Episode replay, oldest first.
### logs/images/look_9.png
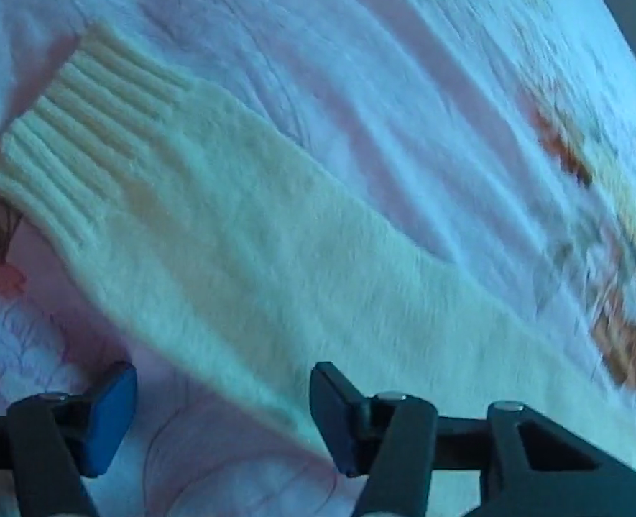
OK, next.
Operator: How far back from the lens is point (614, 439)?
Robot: 11.8 inches.
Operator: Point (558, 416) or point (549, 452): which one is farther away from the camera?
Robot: Point (558, 416).
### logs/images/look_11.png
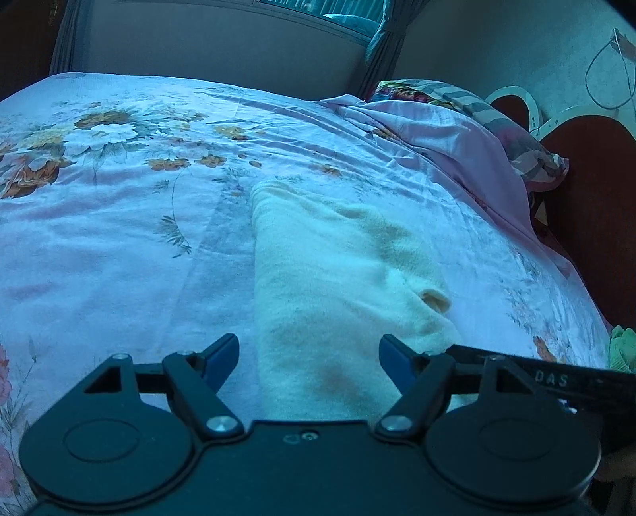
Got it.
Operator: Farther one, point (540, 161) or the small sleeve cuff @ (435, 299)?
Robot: Point (540, 161).
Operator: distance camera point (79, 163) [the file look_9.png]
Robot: 5.7 inches.
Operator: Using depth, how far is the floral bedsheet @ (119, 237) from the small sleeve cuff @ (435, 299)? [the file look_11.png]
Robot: 11.8 inches.
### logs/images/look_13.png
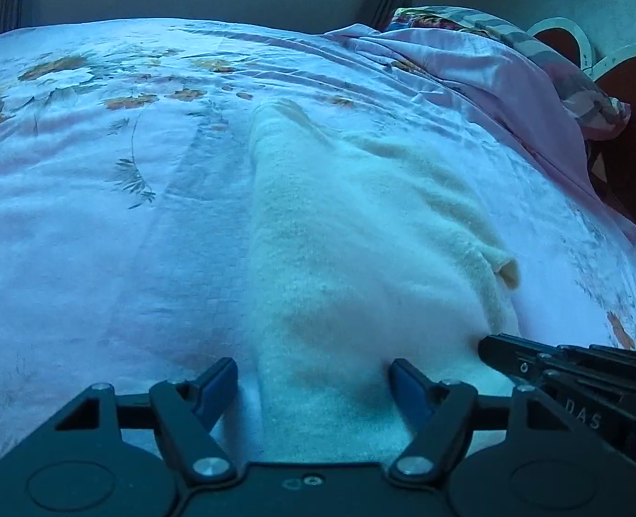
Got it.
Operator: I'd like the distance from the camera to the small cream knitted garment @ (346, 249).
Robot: 6.3 inches.
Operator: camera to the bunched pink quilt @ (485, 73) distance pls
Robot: 24.2 inches.
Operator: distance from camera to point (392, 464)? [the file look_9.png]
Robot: 3.1 inches.
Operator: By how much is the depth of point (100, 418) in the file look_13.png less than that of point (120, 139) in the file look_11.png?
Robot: 11.6 inches.
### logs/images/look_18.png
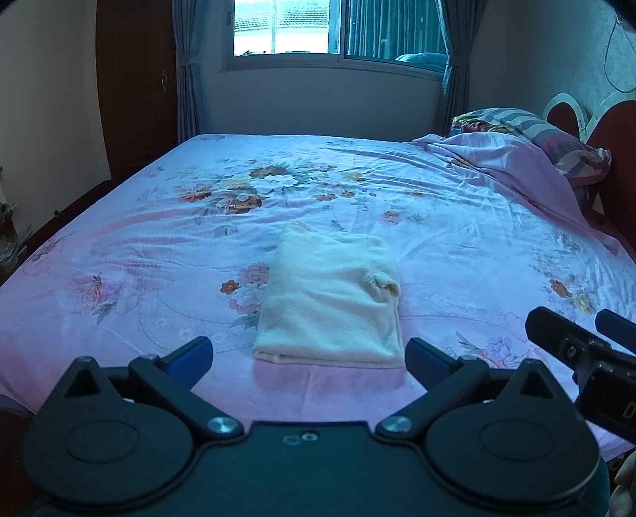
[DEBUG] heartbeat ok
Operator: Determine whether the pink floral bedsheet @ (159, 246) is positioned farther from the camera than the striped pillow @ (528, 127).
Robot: No.
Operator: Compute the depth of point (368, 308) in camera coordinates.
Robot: 15.2 inches.
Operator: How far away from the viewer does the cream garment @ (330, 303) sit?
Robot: 15.4 inches.
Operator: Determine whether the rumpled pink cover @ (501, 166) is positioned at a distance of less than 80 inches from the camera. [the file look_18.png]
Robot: Yes.
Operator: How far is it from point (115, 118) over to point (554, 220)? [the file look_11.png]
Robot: 53.8 inches.
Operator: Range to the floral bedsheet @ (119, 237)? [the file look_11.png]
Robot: 9.0 inches.
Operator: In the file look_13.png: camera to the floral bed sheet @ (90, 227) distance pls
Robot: 6.6 inches.
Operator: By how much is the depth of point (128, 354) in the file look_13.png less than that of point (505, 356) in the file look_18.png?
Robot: 8.7 inches.
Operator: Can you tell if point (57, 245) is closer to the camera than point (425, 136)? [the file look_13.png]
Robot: Yes.
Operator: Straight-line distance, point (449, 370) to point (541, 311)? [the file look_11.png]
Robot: 20.7 inches.
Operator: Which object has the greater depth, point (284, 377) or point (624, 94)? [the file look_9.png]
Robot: Point (624, 94).
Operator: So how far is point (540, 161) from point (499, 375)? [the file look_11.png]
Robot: 40.5 inches.
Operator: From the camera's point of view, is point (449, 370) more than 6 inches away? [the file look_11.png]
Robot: No.
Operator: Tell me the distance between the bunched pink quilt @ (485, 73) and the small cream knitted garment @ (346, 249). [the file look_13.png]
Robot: 27.8 inches.
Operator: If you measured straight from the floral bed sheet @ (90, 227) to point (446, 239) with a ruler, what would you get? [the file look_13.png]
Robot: 8.5 inches.
